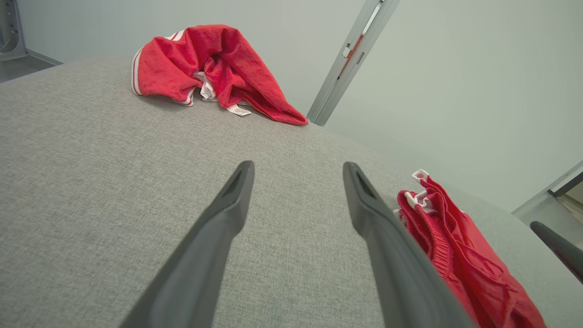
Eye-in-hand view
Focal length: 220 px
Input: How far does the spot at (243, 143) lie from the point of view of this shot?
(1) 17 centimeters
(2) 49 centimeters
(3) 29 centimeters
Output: (3)
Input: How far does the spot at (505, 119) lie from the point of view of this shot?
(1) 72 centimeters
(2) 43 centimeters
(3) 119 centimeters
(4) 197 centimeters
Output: (1)
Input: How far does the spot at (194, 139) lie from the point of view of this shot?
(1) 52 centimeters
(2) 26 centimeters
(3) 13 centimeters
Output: (2)
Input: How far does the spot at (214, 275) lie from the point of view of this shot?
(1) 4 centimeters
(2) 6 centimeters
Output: (2)
